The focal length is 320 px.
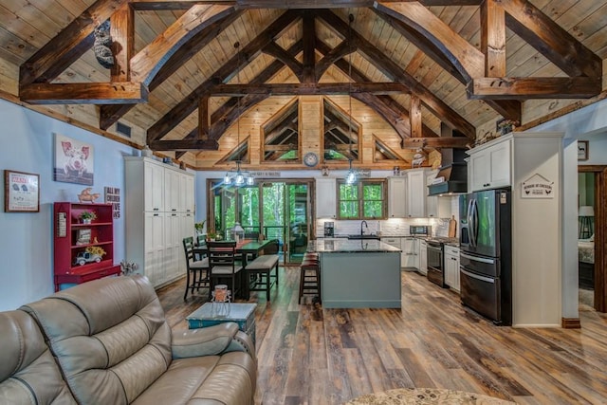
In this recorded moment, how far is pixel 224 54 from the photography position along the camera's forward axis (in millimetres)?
5602

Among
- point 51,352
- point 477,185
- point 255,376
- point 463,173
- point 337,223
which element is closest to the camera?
point 51,352

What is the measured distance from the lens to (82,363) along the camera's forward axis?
158cm

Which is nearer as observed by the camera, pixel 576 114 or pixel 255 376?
pixel 255 376

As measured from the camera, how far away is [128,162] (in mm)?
5379

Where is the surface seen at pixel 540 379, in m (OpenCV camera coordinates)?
(2.04, 1.53, 2.75)

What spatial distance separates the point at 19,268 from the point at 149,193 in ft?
7.64

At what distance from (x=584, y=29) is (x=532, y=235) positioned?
2.33 meters

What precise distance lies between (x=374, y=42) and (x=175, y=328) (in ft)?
18.0

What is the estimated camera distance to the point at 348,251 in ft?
15.7

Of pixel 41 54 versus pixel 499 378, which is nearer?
pixel 499 378

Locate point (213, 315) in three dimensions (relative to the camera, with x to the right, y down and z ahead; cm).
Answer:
(-74, 93, 262)

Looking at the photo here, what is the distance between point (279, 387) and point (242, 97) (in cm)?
588

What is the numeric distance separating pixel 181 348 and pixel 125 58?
2.84 m

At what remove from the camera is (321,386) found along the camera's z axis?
8.73ft

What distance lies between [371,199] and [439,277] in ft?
9.19

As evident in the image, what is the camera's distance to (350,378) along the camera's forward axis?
9.11 ft

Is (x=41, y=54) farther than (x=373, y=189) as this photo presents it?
No

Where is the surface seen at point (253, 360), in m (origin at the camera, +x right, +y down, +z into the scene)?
(-0.36, 1.14, 2.30)

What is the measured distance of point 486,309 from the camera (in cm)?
420

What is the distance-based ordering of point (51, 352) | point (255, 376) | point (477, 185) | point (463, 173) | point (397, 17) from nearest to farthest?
point (51, 352), point (255, 376), point (397, 17), point (477, 185), point (463, 173)

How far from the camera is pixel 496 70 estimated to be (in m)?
3.21

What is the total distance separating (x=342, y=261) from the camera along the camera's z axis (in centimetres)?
489
